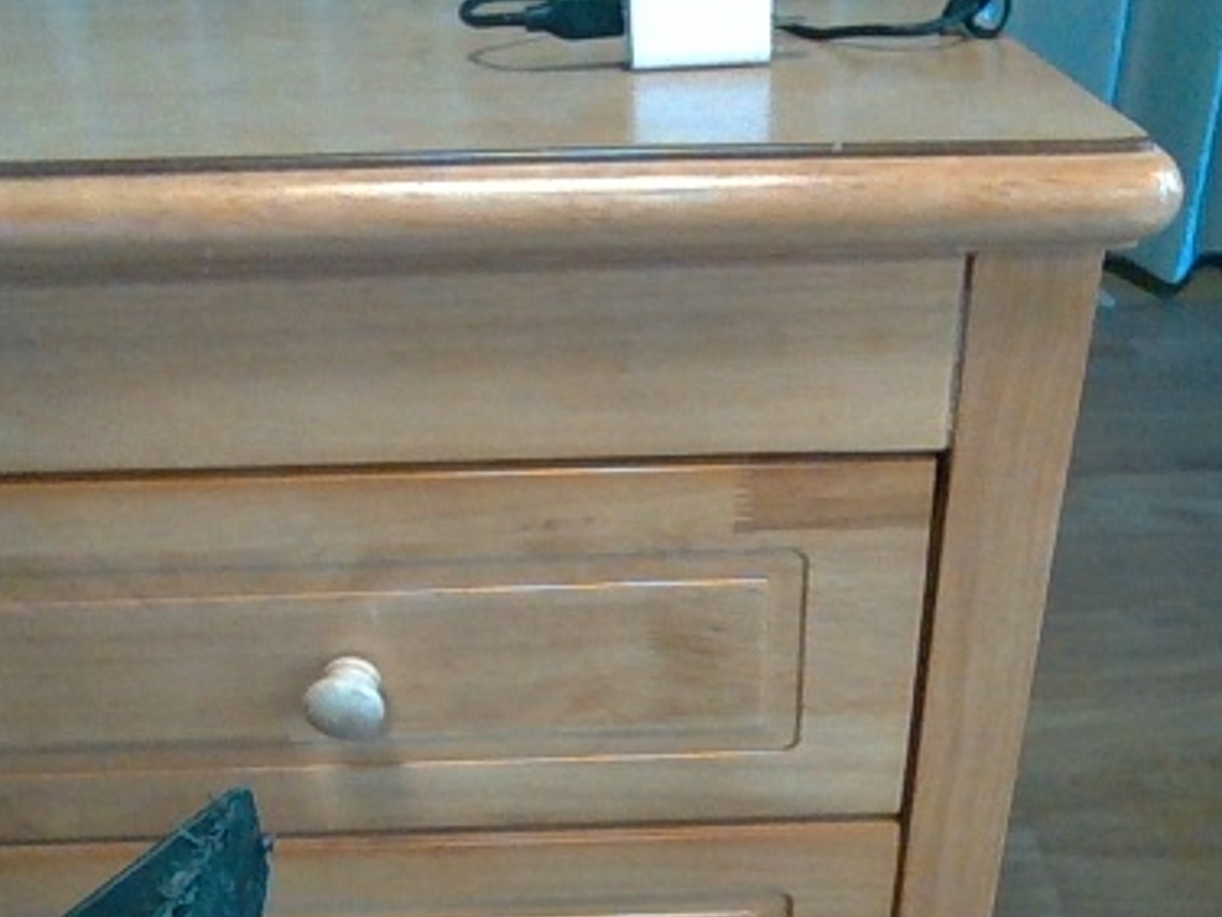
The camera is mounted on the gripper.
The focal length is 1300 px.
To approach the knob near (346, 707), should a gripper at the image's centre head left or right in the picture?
left
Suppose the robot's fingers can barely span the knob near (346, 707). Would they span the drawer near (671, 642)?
no
